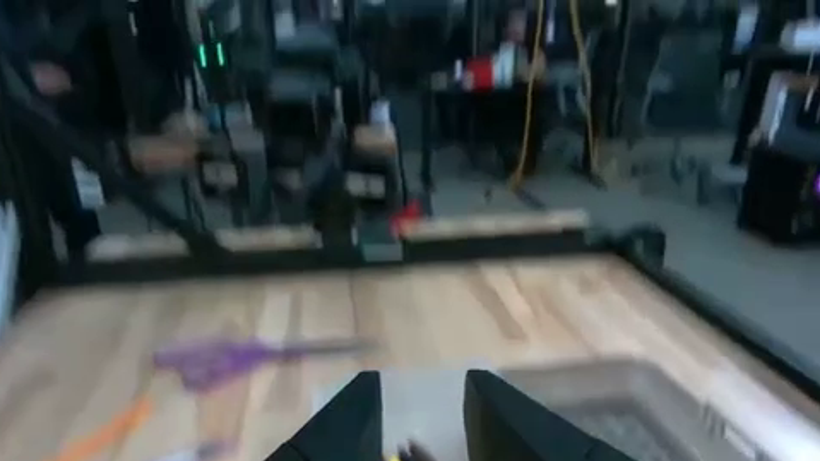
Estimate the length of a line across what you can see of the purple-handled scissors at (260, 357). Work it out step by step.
Physical size ≈ 18.3 cm
Opposite edges: (176, 370), (366, 341)
Size in the image = √((366 - 176)² + (370 - 341)²) = 192 px
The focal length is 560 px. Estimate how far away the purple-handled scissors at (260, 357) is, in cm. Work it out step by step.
Distance from the camera = focal length · physical size / size in the image = 560 · 18.3 / 192 = 53.4 cm
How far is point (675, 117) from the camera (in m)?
4.339
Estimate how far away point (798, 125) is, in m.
3.482
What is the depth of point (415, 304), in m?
0.636
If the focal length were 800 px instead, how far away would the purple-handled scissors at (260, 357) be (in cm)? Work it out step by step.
Distance from the camera = focal length · physical size / size in the image = 800 · 18.3 / 192 = 76.2 cm
